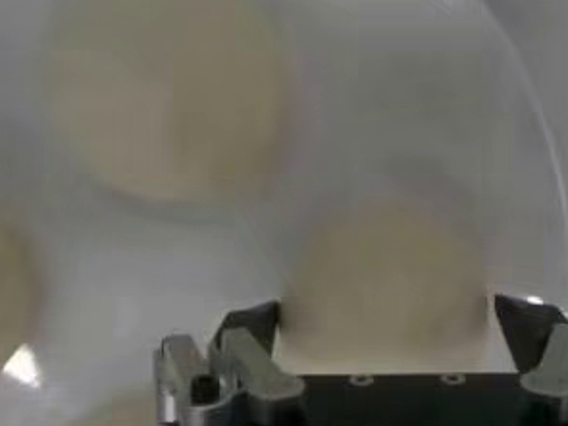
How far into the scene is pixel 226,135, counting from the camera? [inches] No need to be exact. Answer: 10
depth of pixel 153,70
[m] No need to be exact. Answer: 0.24
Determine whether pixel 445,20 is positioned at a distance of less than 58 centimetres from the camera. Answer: Yes
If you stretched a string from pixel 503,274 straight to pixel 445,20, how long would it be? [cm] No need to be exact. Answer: 11
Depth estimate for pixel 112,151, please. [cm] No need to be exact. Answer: 26
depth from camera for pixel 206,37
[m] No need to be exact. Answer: 0.23
